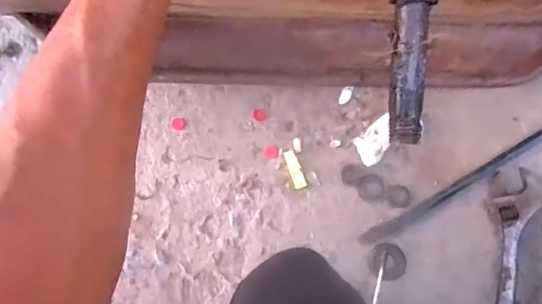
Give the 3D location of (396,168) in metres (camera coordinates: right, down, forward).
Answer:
(0.177, 0.023, 0.667)

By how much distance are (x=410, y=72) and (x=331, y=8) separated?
0.247m

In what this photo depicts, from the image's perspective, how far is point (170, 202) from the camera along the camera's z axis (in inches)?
27.52

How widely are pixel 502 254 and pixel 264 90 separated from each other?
15.70 inches

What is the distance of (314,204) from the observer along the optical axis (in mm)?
682

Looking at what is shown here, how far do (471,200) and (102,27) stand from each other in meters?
0.568

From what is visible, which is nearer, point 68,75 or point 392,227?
point 68,75

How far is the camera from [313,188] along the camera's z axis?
68.2 cm

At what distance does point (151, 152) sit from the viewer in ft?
2.339

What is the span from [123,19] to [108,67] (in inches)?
1.02

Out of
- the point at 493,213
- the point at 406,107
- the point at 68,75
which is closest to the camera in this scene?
the point at 68,75

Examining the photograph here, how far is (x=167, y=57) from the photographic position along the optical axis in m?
0.633

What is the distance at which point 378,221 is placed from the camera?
0.670 metres

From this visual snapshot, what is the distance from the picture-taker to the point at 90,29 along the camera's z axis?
23.3cm

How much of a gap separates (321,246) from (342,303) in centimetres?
19.6

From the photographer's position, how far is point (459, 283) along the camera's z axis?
64.6cm

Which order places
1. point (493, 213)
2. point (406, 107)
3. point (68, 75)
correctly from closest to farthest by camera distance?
point (68, 75) → point (406, 107) → point (493, 213)

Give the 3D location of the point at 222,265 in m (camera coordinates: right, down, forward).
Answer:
(-0.071, 0.166, 0.690)

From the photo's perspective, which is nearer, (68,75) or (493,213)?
(68,75)

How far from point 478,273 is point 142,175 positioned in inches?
19.60

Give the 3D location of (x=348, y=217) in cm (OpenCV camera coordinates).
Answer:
(11.1, 9.3, 67.6)

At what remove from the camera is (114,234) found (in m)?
0.251

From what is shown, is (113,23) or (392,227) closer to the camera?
(113,23)
